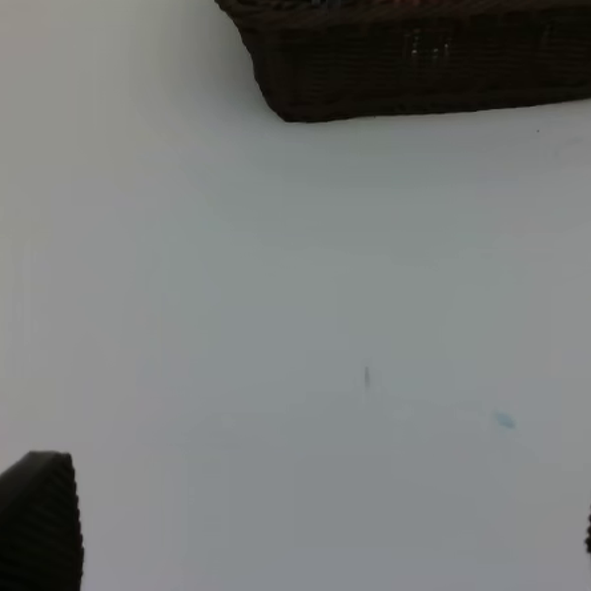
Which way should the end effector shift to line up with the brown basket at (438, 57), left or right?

right

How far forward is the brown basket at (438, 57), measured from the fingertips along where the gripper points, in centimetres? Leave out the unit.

25.8

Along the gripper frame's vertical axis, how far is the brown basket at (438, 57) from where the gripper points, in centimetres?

up 2.5

